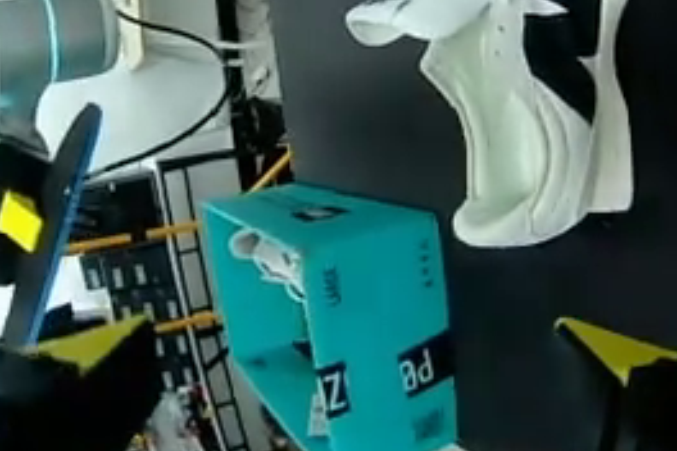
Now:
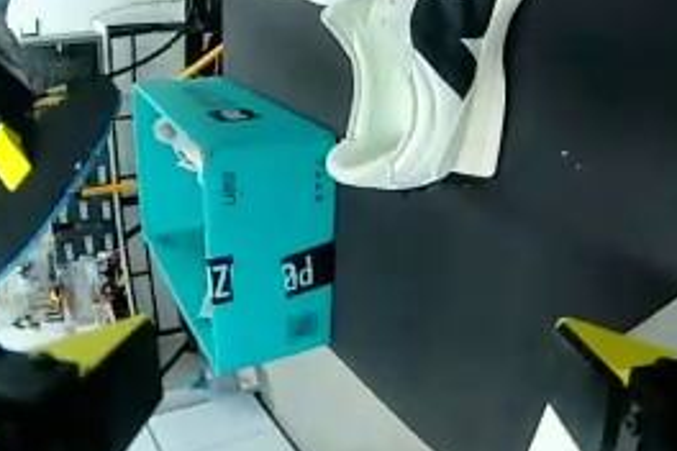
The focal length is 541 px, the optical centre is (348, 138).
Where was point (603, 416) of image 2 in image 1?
on the gripper
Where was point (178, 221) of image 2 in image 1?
[269, 340]
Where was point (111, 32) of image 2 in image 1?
[162, 167]
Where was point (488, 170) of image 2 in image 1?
[625, 202]
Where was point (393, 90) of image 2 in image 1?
[515, 133]
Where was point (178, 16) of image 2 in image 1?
[227, 144]
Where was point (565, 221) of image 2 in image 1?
out of view
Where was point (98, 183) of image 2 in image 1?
[170, 318]
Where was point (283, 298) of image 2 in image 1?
[404, 399]
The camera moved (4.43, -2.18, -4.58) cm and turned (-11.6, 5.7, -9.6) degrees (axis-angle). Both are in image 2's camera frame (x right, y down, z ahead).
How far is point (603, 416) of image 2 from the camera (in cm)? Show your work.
Match in image 1: it moves with the camera, so can't triangulate
Depth by eye ≈ 7.7 cm
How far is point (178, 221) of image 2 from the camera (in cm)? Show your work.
Match in image 1: (269, 340)
Lens distortion: too large to triangulate
Depth by eye ≈ 93.5 cm
